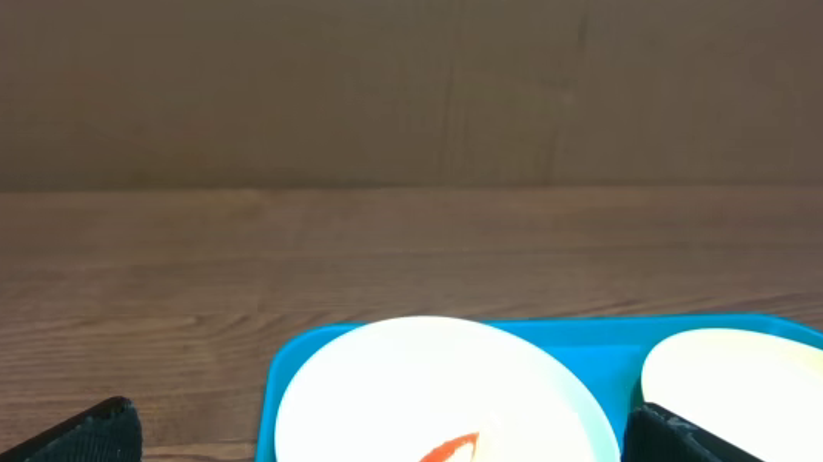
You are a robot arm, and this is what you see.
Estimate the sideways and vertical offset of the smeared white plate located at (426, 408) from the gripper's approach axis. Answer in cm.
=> 2.7 right; 15.3 down
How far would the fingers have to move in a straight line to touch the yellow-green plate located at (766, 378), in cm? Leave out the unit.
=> 36.3
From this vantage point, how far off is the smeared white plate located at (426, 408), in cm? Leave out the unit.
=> 30.9
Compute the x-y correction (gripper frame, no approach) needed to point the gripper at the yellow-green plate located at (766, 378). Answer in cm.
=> 26.3 right; 15.7 down
